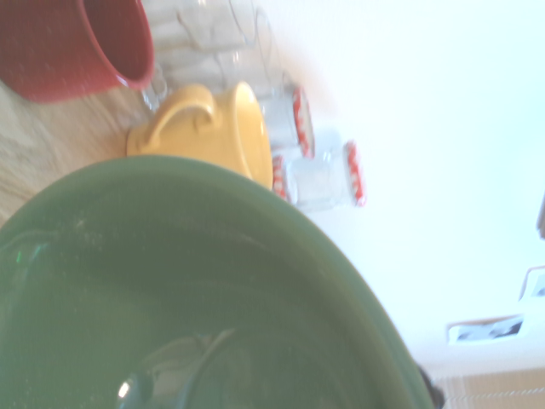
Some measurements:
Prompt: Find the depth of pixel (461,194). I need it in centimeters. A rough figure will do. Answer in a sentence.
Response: Seen from the camera, pixel (461,194) lies at a depth of 84 cm.

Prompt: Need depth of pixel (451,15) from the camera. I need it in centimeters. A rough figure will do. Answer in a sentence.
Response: From the viewpoint of this photo, pixel (451,15) is 62 cm away.

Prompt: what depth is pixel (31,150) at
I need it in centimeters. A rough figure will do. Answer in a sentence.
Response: The range from the camera to pixel (31,150) is 35 cm.

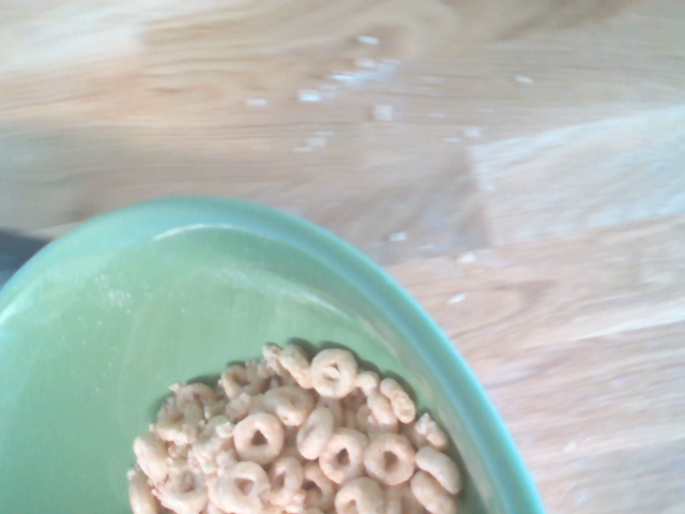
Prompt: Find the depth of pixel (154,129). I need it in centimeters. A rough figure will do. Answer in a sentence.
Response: Seen from the camera, pixel (154,129) lies at a depth of 31 cm.

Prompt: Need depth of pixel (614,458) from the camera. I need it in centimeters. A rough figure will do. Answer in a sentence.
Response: From the viewpoint of this photo, pixel (614,458) is 27 cm away.

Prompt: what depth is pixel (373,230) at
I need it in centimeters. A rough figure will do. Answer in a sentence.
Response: The range from the camera to pixel (373,230) is 30 cm.

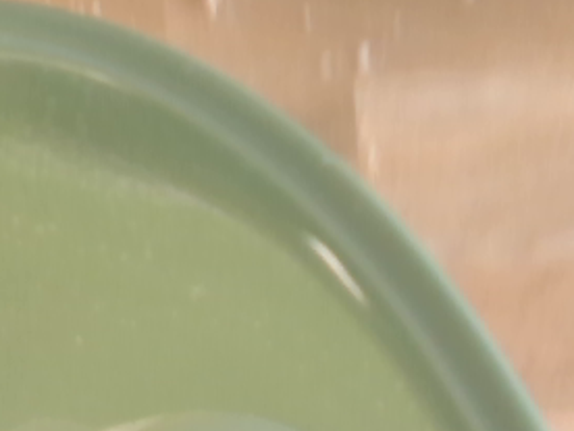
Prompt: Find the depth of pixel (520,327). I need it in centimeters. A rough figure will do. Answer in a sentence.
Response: Seen from the camera, pixel (520,327) lies at a depth of 32 cm.

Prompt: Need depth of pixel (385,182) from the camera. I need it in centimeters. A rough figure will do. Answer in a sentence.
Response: From the viewpoint of this photo, pixel (385,182) is 32 cm away.

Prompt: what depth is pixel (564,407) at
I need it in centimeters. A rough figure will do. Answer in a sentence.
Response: The range from the camera to pixel (564,407) is 31 cm.

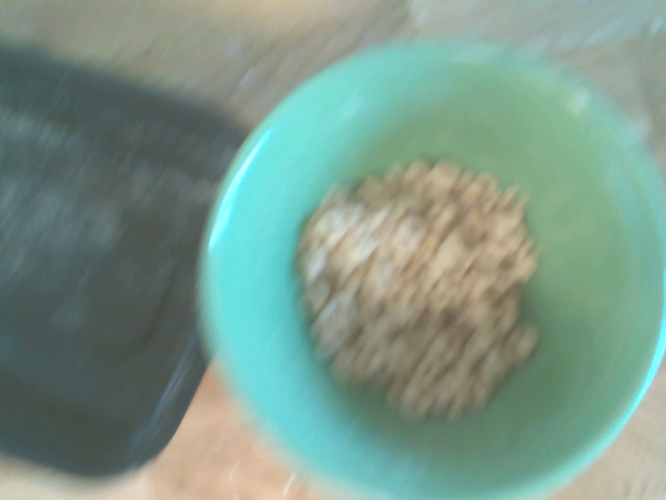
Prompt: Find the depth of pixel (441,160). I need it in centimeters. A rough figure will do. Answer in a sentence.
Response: Seen from the camera, pixel (441,160) lies at a depth of 28 cm.

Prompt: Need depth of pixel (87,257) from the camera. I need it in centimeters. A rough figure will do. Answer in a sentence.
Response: From the viewpoint of this photo, pixel (87,257) is 29 cm away.

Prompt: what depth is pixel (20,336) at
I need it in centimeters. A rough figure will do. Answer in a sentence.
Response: The range from the camera to pixel (20,336) is 28 cm.

